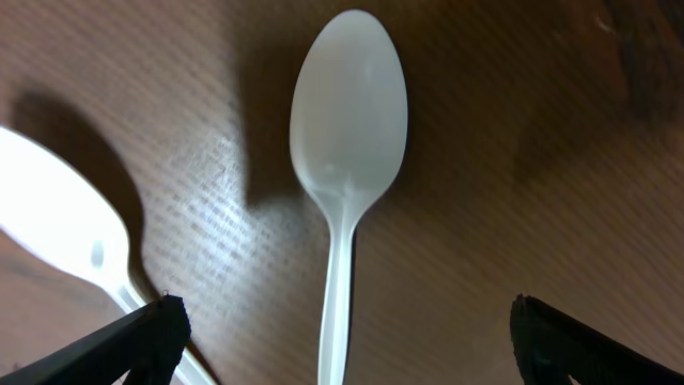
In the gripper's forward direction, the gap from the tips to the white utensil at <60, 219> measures 33 mm.
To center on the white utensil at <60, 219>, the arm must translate left.
